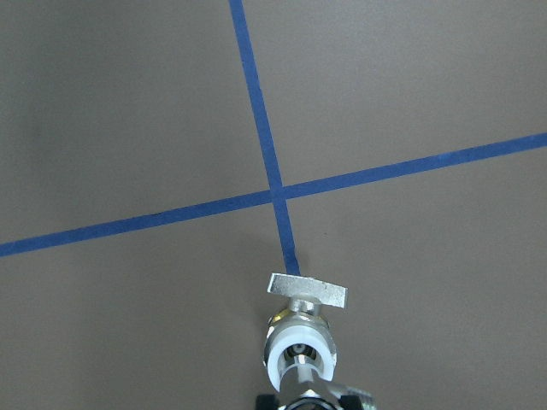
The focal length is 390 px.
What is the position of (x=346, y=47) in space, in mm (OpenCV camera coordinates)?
(56, -120, 302)

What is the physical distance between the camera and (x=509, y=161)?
29.0 cm

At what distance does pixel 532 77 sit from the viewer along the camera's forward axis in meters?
0.293

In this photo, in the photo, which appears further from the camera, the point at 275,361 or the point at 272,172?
the point at 272,172

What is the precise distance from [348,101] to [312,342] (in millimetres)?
181

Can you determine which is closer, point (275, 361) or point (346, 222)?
point (275, 361)

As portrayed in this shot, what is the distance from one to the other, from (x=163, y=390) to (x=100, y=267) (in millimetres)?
104

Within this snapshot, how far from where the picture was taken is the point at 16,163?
1.019 ft

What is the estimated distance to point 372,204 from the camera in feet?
0.964

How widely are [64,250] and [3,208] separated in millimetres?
60

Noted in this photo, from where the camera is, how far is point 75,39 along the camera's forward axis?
0.314m

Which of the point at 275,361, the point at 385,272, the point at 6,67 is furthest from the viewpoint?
the point at 6,67

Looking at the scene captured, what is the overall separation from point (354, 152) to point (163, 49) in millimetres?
169

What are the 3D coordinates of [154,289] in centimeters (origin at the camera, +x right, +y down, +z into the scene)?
(-9.0, 6.6, 29.9)

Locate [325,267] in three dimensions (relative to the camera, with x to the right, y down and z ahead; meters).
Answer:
(0.038, 0.048, 0.293)

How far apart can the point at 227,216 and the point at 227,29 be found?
0.146 meters

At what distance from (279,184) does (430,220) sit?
0.114 meters

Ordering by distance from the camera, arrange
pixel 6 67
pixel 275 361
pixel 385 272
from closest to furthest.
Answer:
pixel 275 361, pixel 385 272, pixel 6 67

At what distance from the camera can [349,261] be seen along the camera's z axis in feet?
0.959

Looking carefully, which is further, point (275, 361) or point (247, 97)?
point (247, 97)

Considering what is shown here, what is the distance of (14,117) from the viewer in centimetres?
31.3

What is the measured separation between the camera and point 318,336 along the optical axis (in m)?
0.206

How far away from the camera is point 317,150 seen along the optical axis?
0.298m
